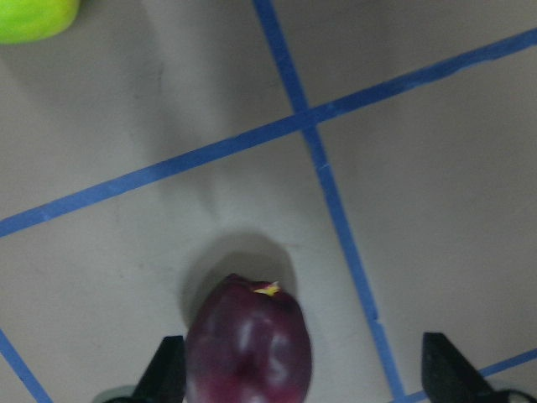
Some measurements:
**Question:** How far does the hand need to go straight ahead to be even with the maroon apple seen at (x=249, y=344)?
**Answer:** 55 millimeters from the fingertips.

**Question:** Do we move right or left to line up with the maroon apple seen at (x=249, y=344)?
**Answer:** My answer: left.

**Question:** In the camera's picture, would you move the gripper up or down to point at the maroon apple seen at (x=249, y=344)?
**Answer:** It has to go down to point at the maroon apple seen at (x=249, y=344).

